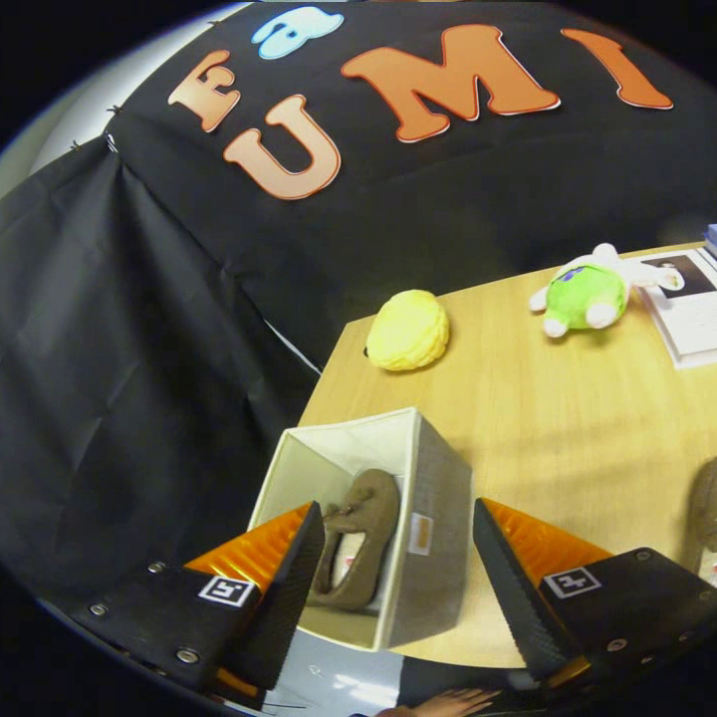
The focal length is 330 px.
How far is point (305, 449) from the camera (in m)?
0.38
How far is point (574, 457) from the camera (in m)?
0.34
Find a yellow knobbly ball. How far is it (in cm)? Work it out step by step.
Location: (408, 331)
Endpoints: (369, 331), (450, 331)
Apparent span = 450 - 369 = 81 px
True span ~ 14.4 cm
Distance from the camera = focal length * true span / apparent span = 330 * 14.4 / 81 = 58.7 cm
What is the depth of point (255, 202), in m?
0.73
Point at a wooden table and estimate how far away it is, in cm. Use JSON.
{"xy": [595, 439], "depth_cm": 34.2}
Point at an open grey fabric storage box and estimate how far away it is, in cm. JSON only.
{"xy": [435, 499], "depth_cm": 27.4}
